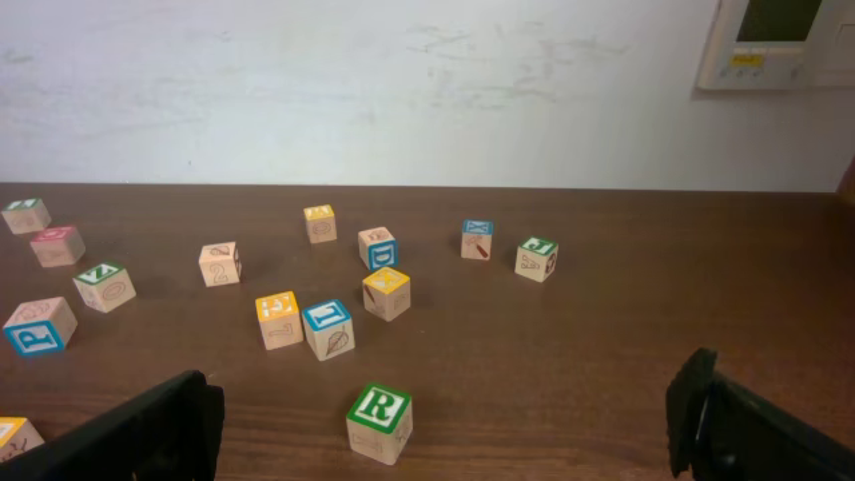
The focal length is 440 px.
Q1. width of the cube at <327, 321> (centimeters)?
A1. 3.6 cm, roughly.

